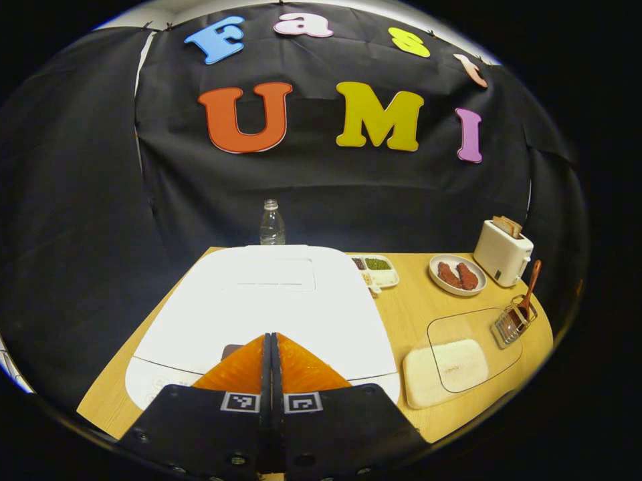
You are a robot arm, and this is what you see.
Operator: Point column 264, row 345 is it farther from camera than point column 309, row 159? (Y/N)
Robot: N
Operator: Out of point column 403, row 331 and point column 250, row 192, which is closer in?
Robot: point column 403, row 331
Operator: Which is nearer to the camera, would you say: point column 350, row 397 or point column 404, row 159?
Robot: point column 350, row 397
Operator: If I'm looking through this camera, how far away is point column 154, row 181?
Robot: about 597 mm
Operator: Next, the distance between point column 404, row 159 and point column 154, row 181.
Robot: about 943 mm
